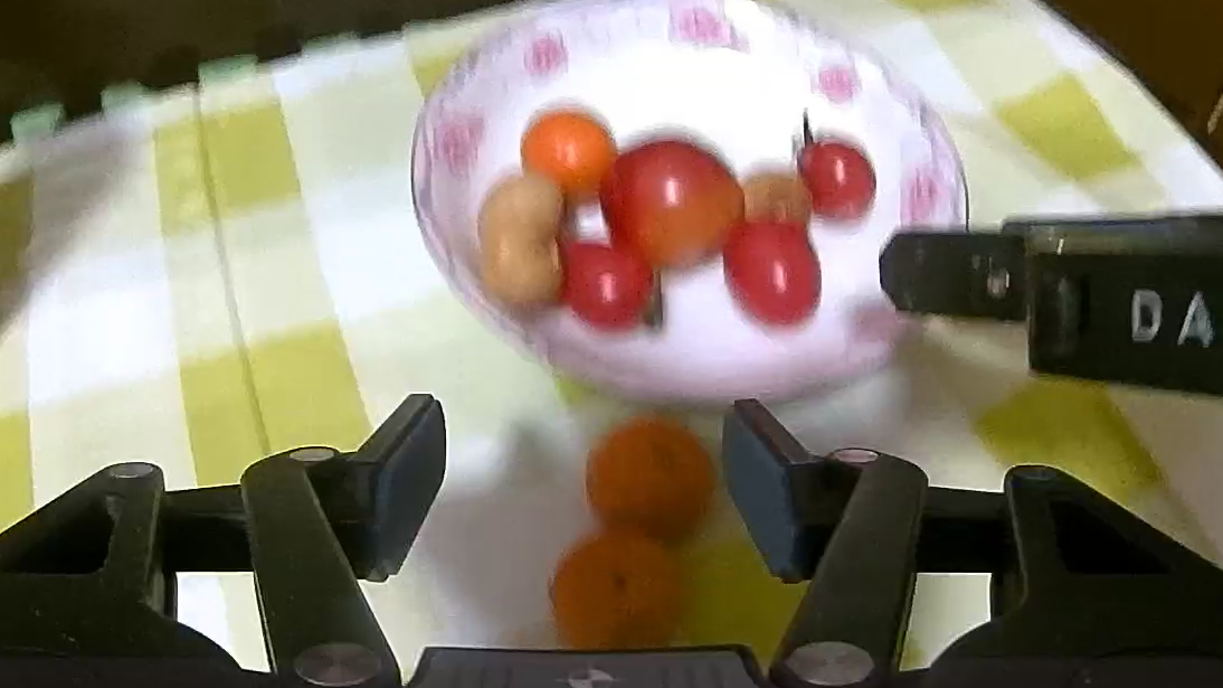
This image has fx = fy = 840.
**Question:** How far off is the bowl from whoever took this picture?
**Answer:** 32.7 cm.

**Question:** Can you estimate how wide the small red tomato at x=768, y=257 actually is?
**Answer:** 2.9 cm.

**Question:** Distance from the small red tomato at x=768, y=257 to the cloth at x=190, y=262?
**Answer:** 19.3 cm.

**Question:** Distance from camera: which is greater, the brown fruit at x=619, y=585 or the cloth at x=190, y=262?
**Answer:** The cloth.

